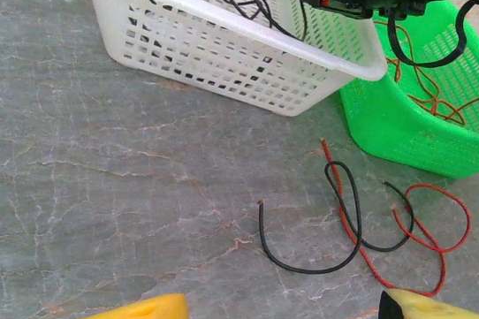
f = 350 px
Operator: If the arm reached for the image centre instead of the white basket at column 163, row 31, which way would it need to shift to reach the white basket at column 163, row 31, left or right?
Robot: left
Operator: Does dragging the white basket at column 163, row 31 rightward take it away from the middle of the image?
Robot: no
